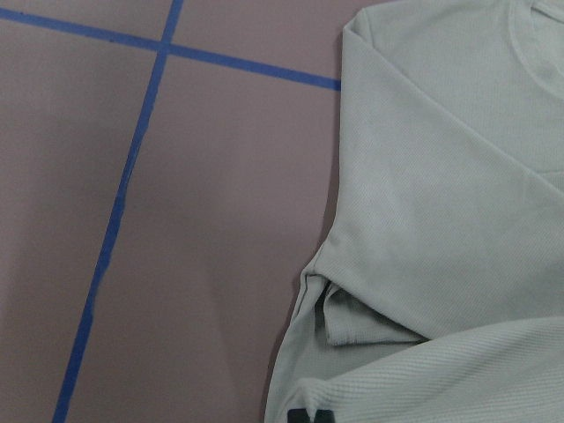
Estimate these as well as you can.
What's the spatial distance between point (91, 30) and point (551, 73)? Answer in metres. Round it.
Looks like 0.41 m.
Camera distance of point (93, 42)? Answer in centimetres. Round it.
36 cm, roughly.
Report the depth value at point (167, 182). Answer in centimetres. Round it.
35 cm from the camera.
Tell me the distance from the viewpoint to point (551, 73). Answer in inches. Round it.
14 in.
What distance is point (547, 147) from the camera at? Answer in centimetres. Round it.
That's 35 cm.
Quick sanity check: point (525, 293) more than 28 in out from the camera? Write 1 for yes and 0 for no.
0
